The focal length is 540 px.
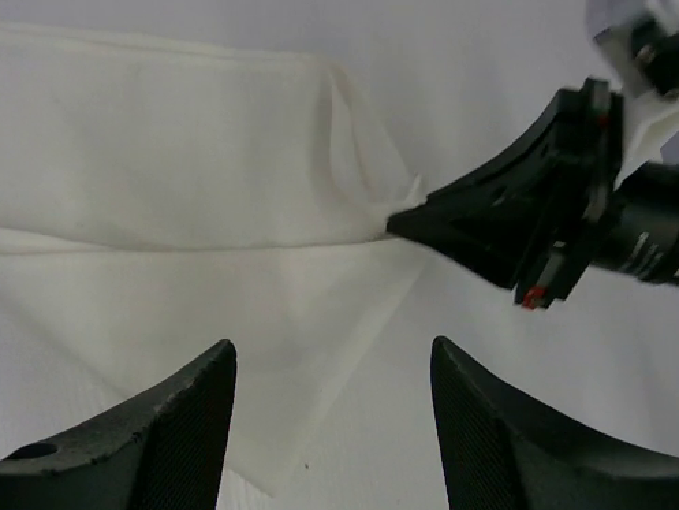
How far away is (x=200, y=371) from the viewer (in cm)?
11.7

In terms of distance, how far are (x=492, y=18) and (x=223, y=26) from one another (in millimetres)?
306

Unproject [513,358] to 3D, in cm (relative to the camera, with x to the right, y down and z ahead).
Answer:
(15.8, 9.5, 48.4)

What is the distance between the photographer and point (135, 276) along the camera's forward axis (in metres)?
0.34

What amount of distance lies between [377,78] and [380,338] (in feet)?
0.74

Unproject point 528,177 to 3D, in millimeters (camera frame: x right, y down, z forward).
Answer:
(87, -36, 251)

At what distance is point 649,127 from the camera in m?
0.21

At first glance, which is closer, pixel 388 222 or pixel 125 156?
pixel 388 222

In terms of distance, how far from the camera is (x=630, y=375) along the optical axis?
56.6cm

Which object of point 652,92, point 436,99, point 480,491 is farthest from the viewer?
point 436,99

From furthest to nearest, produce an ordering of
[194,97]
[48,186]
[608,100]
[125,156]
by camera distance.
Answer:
[194,97], [125,156], [48,186], [608,100]

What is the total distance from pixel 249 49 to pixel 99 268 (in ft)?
0.67

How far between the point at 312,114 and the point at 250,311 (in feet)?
0.55

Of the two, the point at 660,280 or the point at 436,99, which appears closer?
the point at 660,280

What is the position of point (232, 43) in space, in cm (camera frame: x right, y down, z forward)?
(-8.1, -16.0, 41.0)

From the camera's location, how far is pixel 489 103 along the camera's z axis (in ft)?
1.77

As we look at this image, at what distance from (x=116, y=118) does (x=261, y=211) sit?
0.11 metres

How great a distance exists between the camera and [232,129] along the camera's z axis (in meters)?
0.39

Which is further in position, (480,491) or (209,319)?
(209,319)

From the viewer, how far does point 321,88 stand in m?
0.44

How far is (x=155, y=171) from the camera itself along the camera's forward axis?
35.9 centimetres

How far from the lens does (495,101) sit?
545mm

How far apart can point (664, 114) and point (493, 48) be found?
0.40m
